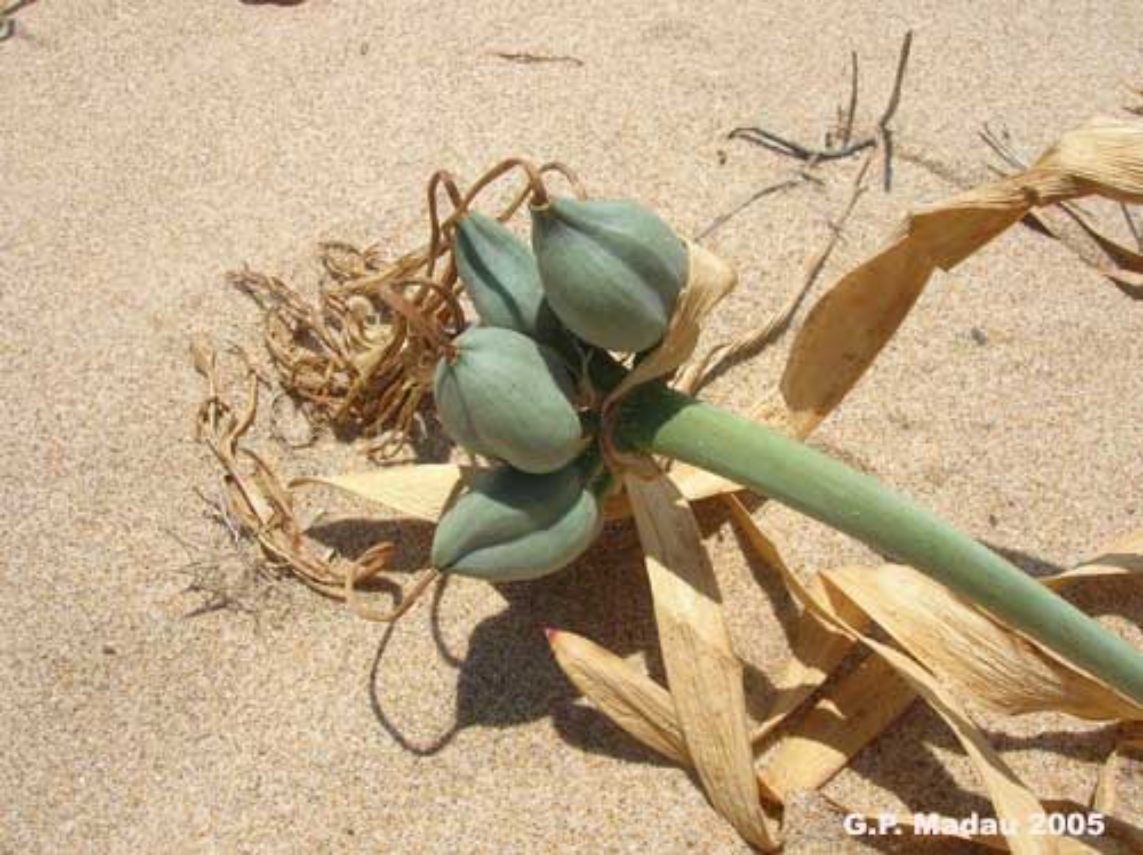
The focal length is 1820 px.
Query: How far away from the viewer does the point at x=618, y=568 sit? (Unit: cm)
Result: 35.0 cm.
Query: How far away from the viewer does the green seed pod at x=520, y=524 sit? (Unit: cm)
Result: 30.3 cm.
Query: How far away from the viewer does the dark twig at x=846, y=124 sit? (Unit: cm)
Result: 42.9 cm.
